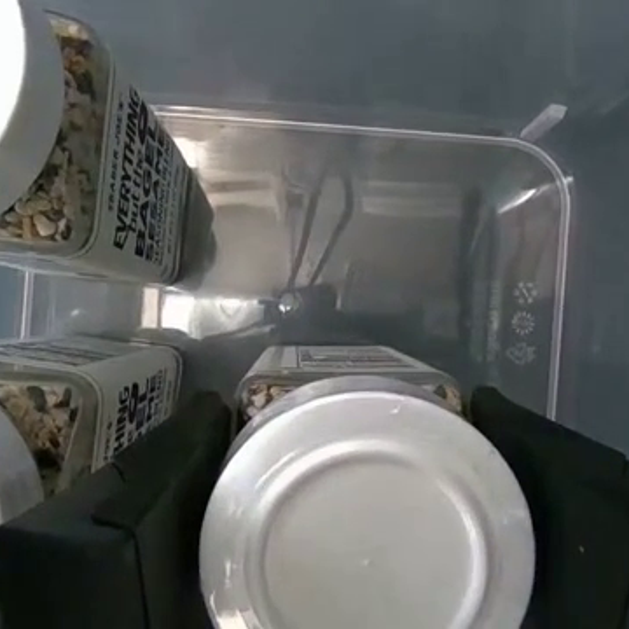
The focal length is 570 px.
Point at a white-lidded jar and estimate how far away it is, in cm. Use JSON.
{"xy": [367, 523], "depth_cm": 7.1}
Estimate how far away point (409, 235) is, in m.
0.183
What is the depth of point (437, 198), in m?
0.183
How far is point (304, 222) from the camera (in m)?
0.182
